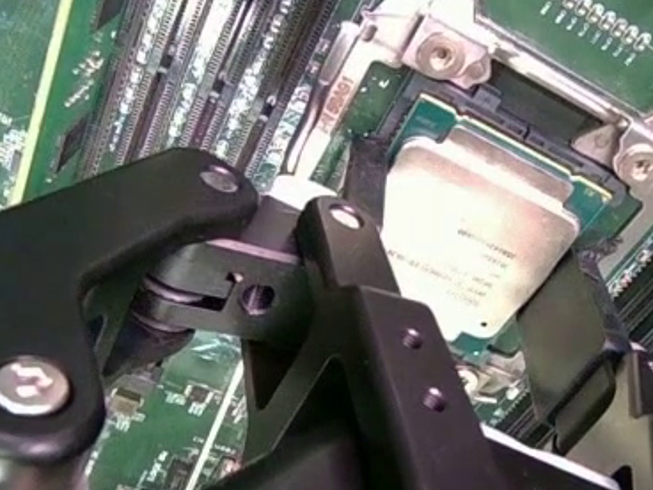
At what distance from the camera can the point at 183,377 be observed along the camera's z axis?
7.53 inches

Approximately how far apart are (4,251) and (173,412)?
0.430ft

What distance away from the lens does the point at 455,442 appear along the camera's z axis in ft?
0.233

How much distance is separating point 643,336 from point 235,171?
4.41 inches

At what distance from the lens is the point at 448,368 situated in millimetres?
82

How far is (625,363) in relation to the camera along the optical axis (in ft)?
0.374

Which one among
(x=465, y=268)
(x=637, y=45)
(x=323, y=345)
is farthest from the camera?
(x=465, y=268)

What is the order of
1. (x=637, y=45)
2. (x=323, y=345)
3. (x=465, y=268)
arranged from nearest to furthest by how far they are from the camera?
(x=323, y=345) < (x=637, y=45) < (x=465, y=268)

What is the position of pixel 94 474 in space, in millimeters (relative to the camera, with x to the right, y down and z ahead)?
(-69, 70, 219)

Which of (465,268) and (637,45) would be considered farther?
(465,268)

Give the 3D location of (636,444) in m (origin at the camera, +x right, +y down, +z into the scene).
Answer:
(0.044, 0.028, 0.094)

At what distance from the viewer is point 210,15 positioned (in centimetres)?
13.3

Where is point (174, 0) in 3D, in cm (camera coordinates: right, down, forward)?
(-2.7, -4.4, 13.2)

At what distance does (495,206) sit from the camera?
140 mm

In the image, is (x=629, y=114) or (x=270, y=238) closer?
(x=270, y=238)

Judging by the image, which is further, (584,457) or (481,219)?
(481,219)

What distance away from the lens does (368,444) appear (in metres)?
0.073

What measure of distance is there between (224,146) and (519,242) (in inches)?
2.52

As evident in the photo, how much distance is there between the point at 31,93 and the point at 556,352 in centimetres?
11.6

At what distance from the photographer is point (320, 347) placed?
9.2 cm

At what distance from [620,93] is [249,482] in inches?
4.19

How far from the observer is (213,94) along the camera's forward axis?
0.142m

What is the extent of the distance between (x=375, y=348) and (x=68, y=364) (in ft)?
0.103
